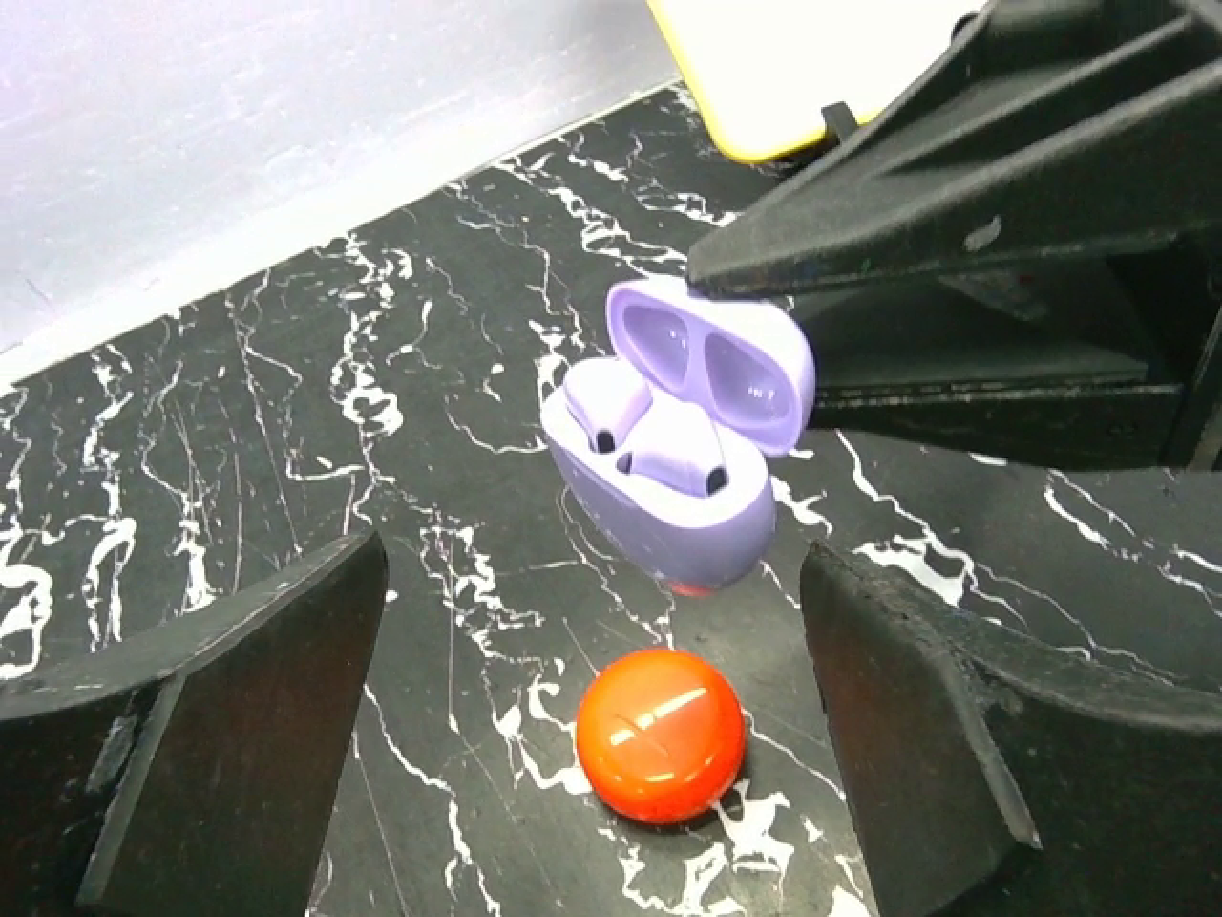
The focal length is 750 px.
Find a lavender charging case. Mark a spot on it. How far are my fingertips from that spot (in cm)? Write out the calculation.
Where the fingertips would meet: pixel (587, 559), depth ≈ 14.9 cm
Lavender charging case: pixel (663, 428), depth ≈ 11.8 cm
Forward = object depth − fingertip depth = 11.8 − 14.9 = -3.1 cm
Right of the fingertips ≈ 1.2 cm
Down from the fingertips ≈ -2.4 cm
Total distance = √(forward² + right² + down²) = √((-3.1)² + 1.2² + (-2.4)²) = 4.1 cm
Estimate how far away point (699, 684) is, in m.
0.217
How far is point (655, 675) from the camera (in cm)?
22.1
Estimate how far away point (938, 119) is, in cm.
13.7
